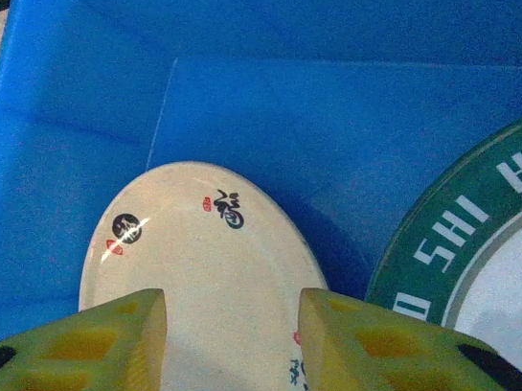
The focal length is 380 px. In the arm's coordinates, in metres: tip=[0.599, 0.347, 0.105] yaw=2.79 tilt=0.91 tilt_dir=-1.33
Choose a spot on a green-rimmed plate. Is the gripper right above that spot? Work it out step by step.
Green-rimmed plate: at (453, 269)
Spot straight below the gripper: (340, 290)
Offset right in the picture ≈ 0.043 m
Offset up in the picture ≈ 0.008 m
Picture right, in the arm's axes = (cos(yaw), sin(yaw)) = (cos(2.79), sin(2.79)) = (-0.939, 0.344)
Picture up, in the arm's axes = (-sin(yaw), cos(yaw)) = (-0.344, -0.939)
Move = offset right × picture right + offset up × picture up = 0.043 × (-0.939, 0.344) + 0.008 × (-0.344, -0.939) = (-0.043, 0.007) m
New position = tip + move = (0.599, 0.347) + (-0.043, 0.007) = (0.556, 0.354) m
Length of the move = √((-0.043)² + 0.007²) = 0.044 m
Lined up (within 0.02 m)? 0.044 ≥ 0.02, so no
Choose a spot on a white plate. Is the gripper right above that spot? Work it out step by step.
White plate: at (232, 267)
Spot straight below the gripper: (340, 290)
Offset right in the picture ≈ -0.045 m
Offset up in the picture ≈ 0.009 m
Picture right, in the arm's axes = (cos(yaw), sin(yaw)) = (cos(2.79), sin(2.79)) = (-0.939, 0.344)
Picture up, in the arm's axes = (-sin(yaw), cos(yaw)) = (-0.344, -0.939)
Move = offset right × picture right + offset up × picture up = -0.045 × (-0.939, 0.344) + 0.009 × (-0.344, -0.939) = (0.039, -0.024) m
New position = tip + move = (0.599, 0.347) + (0.039, -0.024) = (0.638, 0.323) m
Length of the move = √(0.039² + (-0.024)²) = 0.046 m
Lined up (within 0.02 m)? 0.046 ≥ 0.02, so no
